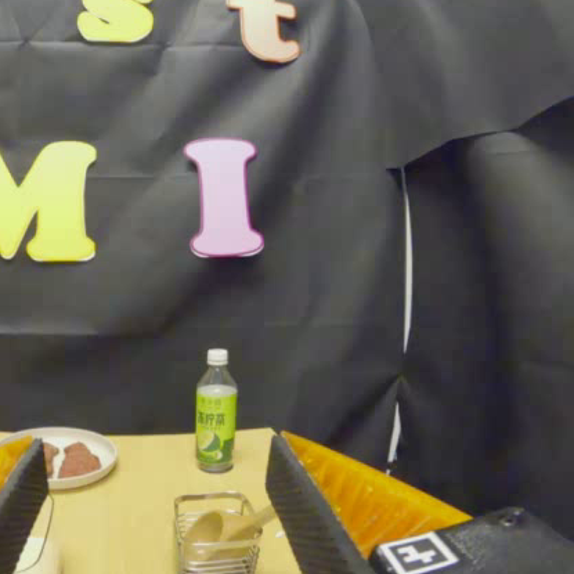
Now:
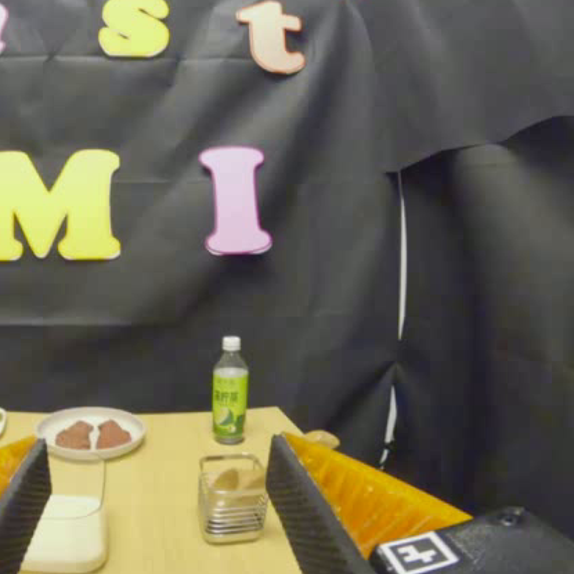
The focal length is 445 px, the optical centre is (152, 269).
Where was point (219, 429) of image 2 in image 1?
[203, 455]
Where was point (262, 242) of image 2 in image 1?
[252, 244]
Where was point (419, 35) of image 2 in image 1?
[422, 20]
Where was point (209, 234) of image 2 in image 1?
[194, 234]
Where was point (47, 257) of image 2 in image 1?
[14, 259]
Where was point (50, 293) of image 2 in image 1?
[17, 299]
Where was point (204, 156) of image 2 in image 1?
[189, 149]
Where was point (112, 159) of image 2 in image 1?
[88, 152]
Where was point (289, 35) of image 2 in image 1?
[283, 22]
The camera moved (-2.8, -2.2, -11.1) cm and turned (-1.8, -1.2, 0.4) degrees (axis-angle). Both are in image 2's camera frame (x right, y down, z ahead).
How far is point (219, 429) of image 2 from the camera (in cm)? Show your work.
Match in image 1: (203, 455)
Lens distortion: too large to triangulate
Estimated depth ≈ 73.4 cm
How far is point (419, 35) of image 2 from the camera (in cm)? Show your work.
Match in image 1: (422, 20)
Lens distortion: too large to triangulate
Estimated depth ≈ 81.0 cm
